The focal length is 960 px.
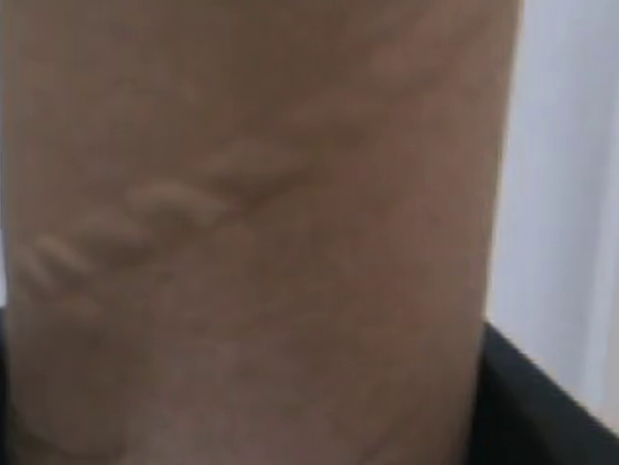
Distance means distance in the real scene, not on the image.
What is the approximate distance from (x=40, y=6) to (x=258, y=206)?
0.02 metres

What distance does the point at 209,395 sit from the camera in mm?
81

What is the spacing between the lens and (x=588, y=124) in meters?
0.27

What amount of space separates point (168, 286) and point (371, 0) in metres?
0.03

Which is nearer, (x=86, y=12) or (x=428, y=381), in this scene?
(x=86, y=12)

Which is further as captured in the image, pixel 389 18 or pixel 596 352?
pixel 596 352

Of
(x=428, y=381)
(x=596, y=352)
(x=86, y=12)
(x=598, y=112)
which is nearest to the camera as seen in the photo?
(x=86, y=12)

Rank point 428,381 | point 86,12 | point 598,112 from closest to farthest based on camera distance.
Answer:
point 86,12, point 428,381, point 598,112

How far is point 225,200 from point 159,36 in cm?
1.4

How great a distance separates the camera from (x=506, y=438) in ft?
0.31

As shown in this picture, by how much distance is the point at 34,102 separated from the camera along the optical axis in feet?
0.25

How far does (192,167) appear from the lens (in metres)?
0.07

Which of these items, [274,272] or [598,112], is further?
[598,112]

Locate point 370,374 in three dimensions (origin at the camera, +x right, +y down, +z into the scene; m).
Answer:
(0.005, 0.012, 0.087)

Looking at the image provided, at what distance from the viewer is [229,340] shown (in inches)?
3.14

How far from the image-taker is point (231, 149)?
7.4 centimetres

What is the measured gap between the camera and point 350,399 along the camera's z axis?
0.09 metres

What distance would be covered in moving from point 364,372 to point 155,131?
0.03 m

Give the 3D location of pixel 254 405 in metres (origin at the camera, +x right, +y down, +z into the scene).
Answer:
(-0.005, 0.014, 0.083)

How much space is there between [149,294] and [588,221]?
0.719ft

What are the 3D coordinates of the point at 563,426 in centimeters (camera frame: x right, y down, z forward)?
(2.3, 1.8, 9.4)

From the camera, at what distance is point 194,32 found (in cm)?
7.0

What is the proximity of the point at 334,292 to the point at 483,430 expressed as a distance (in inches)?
1.13
